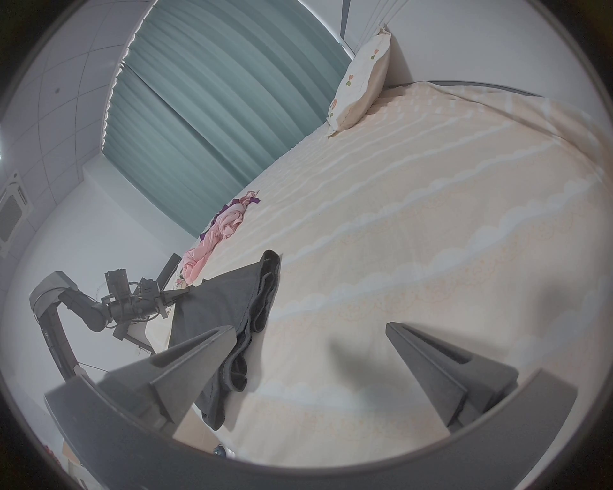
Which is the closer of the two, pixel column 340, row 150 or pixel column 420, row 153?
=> pixel column 420, row 153
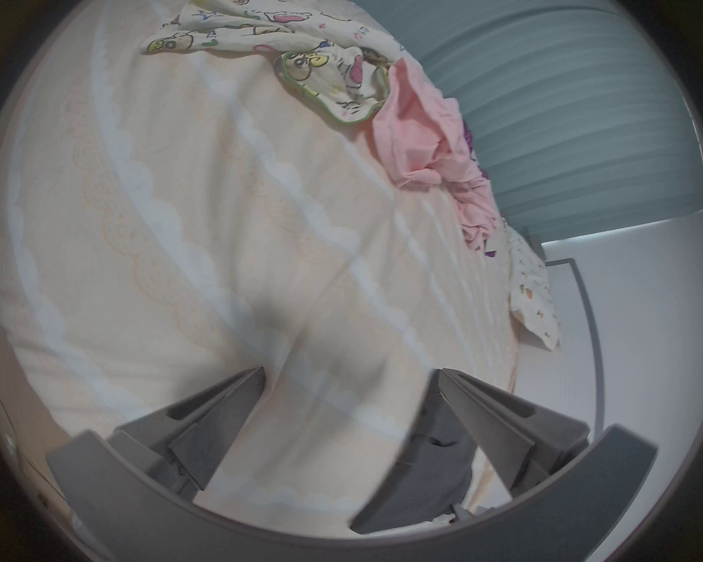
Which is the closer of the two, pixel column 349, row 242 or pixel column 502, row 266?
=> pixel column 349, row 242
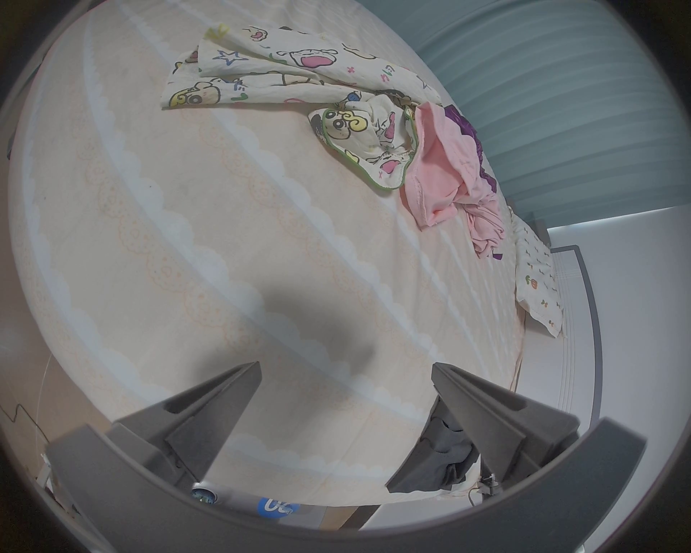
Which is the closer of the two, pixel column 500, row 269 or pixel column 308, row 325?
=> pixel column 308, row 325
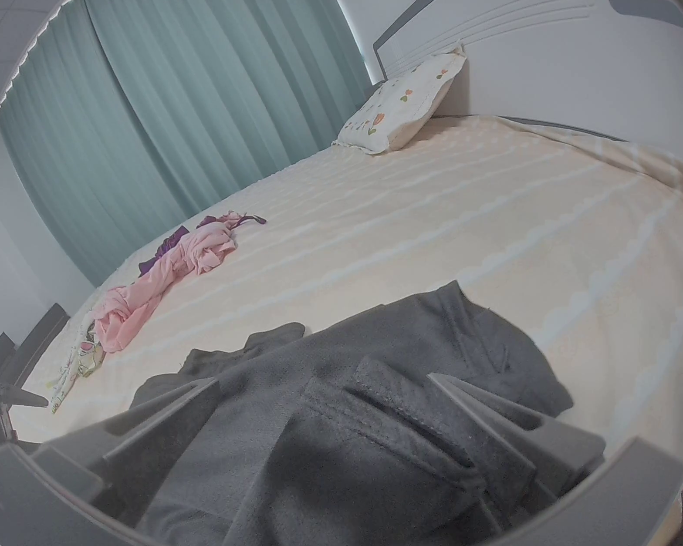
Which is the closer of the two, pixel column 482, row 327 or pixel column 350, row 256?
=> pixel column 482, row 327
